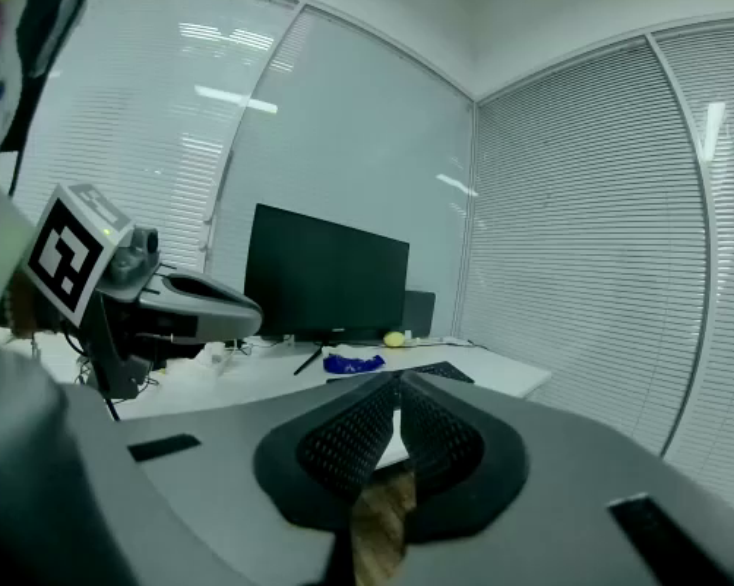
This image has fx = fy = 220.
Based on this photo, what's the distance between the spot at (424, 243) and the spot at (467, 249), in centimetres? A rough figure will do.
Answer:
31 cm
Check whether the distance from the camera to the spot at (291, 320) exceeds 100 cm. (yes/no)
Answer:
no
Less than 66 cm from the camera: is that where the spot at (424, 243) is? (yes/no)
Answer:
no
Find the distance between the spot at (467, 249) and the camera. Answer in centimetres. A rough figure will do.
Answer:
120 cm
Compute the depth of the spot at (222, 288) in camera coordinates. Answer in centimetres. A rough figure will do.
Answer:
20 cm
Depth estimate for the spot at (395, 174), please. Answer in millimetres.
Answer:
970 mm
